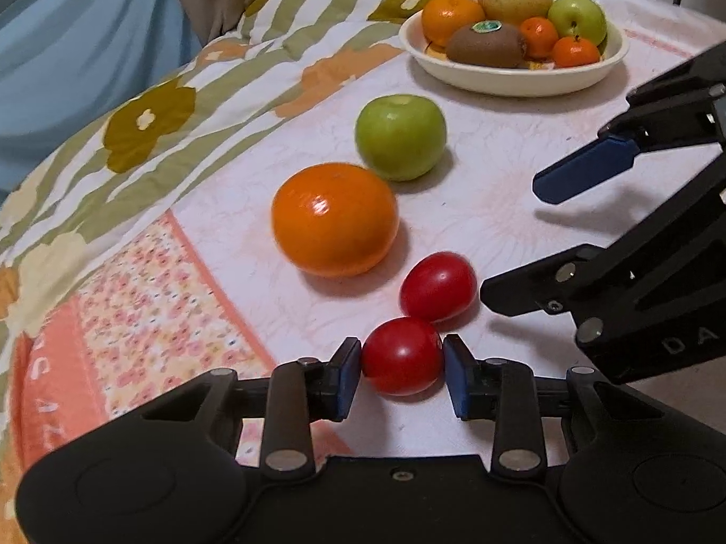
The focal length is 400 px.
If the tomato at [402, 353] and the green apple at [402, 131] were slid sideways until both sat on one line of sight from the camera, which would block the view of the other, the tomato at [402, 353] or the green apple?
The tomato.
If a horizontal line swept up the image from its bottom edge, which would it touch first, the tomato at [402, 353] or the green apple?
The tomato.
